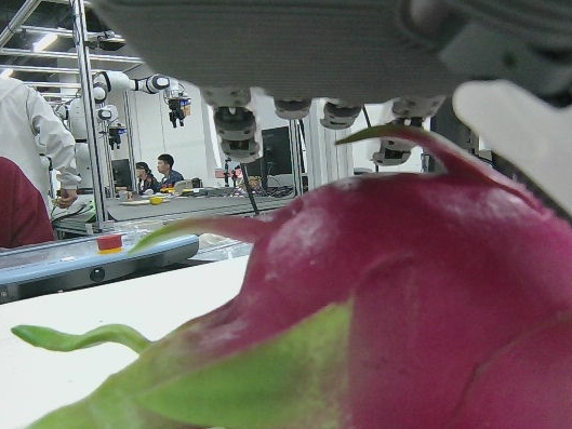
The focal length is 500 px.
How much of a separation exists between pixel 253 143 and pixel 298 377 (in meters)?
0.079

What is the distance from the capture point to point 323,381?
0.124m

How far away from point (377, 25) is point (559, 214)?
0.050 metres

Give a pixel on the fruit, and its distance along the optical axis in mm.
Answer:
(431, 327), 123 mm

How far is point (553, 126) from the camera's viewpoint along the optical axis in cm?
8.5

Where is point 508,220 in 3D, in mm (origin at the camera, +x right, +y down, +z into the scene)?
(61, 2, 135)

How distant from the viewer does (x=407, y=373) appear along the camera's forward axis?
4.83 inches

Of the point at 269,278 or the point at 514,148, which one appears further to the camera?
the point at 269,278

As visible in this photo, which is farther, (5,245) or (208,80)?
(5,245)

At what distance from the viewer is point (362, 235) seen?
135 millimetres

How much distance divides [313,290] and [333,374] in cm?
2.3

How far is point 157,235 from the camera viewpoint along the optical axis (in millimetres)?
179

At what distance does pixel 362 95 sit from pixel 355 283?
0.160 feet

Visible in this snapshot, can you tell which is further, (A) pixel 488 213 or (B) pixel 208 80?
(A) pixel 488 213

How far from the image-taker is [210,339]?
160 millimetres

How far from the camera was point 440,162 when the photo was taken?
15.8 centimetres

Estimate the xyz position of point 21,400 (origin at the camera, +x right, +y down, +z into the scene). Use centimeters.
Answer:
(-13.2, 9.3, 24.9)

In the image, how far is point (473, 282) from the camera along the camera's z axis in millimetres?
125
